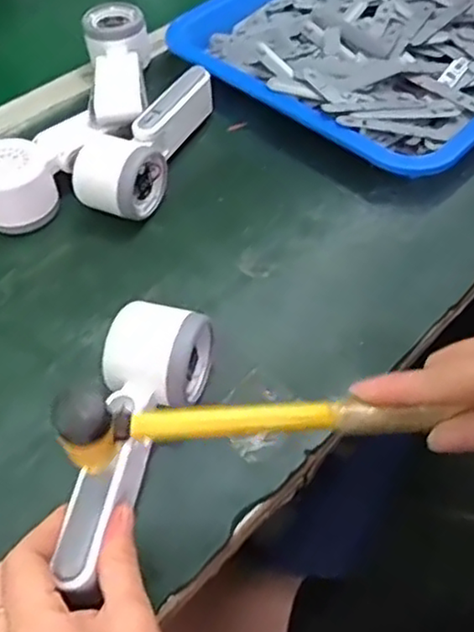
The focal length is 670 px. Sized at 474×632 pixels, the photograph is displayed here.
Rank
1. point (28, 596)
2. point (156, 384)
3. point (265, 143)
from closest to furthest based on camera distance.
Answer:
point (28, 596) < point (156, 384) < point (265, 143)

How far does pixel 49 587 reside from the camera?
32.5 centimetres

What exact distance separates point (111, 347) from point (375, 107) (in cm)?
30.6

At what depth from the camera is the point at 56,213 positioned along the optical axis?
54.7cm

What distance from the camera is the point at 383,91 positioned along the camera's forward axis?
1.857 feet

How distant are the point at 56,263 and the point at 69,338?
0.229 ft

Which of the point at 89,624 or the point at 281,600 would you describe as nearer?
the point at 89,624

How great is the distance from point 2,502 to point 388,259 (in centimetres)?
30.1

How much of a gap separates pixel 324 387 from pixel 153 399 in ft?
0.358

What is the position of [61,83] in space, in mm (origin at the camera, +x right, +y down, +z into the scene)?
(-170, -225, 637)

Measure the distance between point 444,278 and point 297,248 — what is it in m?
0.112

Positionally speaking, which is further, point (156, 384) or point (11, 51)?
point (11, 51)

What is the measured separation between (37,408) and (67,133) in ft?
0.766

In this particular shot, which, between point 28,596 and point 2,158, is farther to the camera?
point 2,158

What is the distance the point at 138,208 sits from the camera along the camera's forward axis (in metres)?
0.525

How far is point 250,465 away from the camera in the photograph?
0.410 metres

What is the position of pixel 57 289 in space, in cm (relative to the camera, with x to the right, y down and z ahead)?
(-12.9, -2.0, 49.3)

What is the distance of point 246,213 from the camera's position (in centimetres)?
53.5

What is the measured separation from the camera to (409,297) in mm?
470

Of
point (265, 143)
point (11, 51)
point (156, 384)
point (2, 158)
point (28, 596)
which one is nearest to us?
point (28, 596)

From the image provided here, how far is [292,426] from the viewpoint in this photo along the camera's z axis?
1.075ft

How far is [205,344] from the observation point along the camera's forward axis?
0.441 meters

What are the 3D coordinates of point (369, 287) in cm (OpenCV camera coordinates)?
(9.5, -2.1, 47.3)
